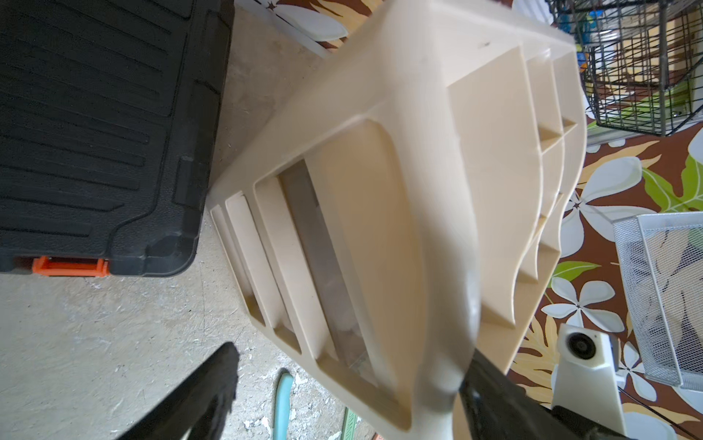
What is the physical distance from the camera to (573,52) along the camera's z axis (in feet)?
0.548

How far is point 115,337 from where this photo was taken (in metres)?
0.224

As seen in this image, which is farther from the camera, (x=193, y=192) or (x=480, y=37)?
(x=193, y=192)

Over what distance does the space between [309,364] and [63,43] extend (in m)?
0.262

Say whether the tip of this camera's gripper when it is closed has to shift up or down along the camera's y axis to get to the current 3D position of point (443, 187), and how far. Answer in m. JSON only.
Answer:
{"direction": "up", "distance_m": 0.057}

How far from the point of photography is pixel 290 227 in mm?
154

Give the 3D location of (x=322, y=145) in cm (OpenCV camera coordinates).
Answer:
(-1.0, -2.5, 9.2)

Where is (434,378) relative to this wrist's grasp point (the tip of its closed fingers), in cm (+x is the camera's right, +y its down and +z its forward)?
(2.9, 0.1, -1.2)

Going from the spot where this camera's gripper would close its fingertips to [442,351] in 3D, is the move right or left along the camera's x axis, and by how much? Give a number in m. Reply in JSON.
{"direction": "right", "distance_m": 0.030}

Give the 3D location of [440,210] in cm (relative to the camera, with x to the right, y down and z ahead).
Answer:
(2.4, -0.1, 6.4)

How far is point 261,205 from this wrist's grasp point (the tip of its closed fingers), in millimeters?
92

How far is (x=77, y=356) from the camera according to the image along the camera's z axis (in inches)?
8.20

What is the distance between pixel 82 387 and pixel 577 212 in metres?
0.923

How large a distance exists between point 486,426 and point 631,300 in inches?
25.13

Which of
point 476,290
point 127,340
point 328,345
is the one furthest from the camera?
point 127,340

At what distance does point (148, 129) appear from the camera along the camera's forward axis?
0.621 ft

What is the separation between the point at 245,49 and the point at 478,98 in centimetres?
31.9

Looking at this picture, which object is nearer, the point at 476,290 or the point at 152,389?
the point at 476,290

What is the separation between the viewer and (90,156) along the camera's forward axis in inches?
6.62

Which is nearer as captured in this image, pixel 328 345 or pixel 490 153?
pixel 490 153

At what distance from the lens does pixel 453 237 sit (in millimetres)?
66

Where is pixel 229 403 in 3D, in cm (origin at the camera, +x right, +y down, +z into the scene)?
(-4.3, 6.3, 8.8)

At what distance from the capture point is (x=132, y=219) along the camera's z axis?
0.589 feet

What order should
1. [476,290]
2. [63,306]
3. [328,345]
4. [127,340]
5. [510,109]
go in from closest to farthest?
[476,290] → [510,109] → [328,345] → [63,306] → [127,340]

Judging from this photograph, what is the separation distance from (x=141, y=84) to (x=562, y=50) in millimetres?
299

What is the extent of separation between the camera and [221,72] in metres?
0.237

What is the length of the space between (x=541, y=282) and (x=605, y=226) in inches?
24.87
